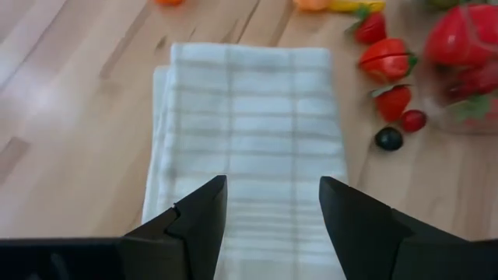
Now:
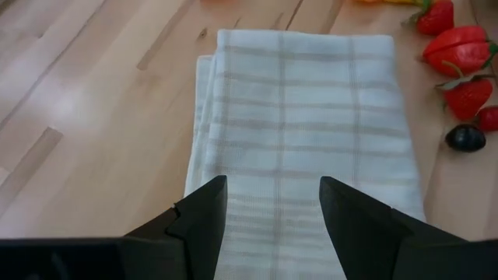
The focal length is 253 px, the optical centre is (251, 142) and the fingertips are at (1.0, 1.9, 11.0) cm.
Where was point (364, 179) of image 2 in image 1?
[301, 178]
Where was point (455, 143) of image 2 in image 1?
[381, 143]
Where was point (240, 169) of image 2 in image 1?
[192, 173]
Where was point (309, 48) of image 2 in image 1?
[254, 61]
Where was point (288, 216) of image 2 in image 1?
[237, 213]
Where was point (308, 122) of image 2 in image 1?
[253, 129]
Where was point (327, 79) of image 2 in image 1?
[271, 90]
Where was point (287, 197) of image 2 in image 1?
[235, 196]
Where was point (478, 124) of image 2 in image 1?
[401, 125]
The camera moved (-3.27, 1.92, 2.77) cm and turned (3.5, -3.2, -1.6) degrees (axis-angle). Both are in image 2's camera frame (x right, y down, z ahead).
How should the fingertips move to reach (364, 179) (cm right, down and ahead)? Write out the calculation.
Match in image 1: (301, 178)
Lens distortion: small
With the camera's turn undone = (301, 178) rotated by (-3.5, 3.2, 1.6) degrees = (315, 196)
Parallax in x = 315 − 364 = -49 px
Pixels from centre = 315 − 251 = 64 px
Depth = (focal length × move right − pixels from centre × move ahead) / parallax = (253 × (-3.27) − 64 × 2.77) / (-49) = (-827.31 − 177.28) / (-49) = -1004.59 / (-49) = 20.5 cm
Right of the camera = (x − centre x) × depth / focal length = (364 − 251) × 20.5 / 253 = 9.2 cm
Down from the camera = (y − centre y) × depth / focal length = (179 − 142) × 20.5 / 253 = 3.0 cm
Offset = (right, down, depth) − fingertips = (9.2, 3.0, 20.5) − (1.0, 1.9, 11.0) = (8.2, 1.1, 9.5) cm
Between the fingers? no
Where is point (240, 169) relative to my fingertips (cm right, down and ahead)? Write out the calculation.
Match in image 1: (192, 173)
Lens distortion: small
With the camera's turn undone = (192, 173) rotated by (-3.5, 3.2, 1.6) degrees = (205, 187)
Parallax in x = 205 − 240 = -35 px
Pixels from centre = 205 − 251 = -46 px
Depth = (focal length × move right − pixels from centre × move ahead) / parallax = (253 × (-3.27) − (-46) × 2.77) / (-35) = (-827.31 − (-127.42)) / (-35) = -699.89 / (-35) = 20.0 cm
Right of the camera = (x − centre x) × depth / focal length = (240 − 251) × 20.0 / 253 = -0.9 cm
Down from the camera = (y − centre y) × depth / focal length = (169 − 142) × 20.0 / 253 = 2.1 cm
Offset = (right, down, depth) − fingertips = (-0.9, 2.1, 20.0) − (1.0, 1.9, 11.0) = (-1.9, 0.2, 9.0) cm
Between the fingers? no
